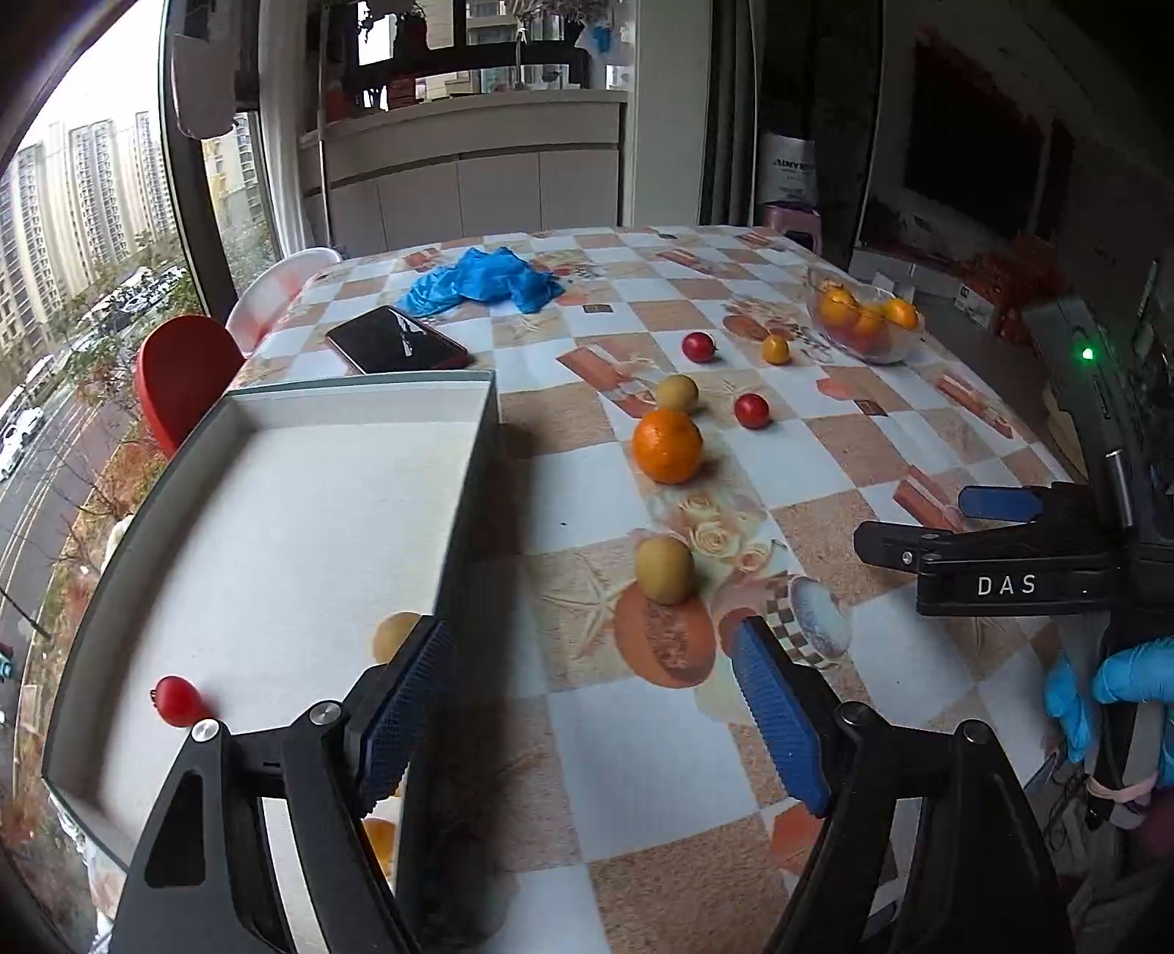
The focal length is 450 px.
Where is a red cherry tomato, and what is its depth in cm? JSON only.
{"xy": [752, 409], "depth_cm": 25.8}
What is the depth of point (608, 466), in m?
0.244
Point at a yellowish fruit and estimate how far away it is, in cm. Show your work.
Pixel: (666, 581)
Endpoints: (660, 536), (668, 604)
Size in pixels = √((668 - 660)² + (604 - 536)²) = 68 px
Real size ≈ 2.8 cm
Depth = focal length · real size / size in pixels = 450 · 2.8 / 68 = 18.5 cm
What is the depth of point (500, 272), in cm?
38.6
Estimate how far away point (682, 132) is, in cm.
114.7
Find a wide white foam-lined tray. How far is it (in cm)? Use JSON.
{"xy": [307, 514], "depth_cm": 21.2}
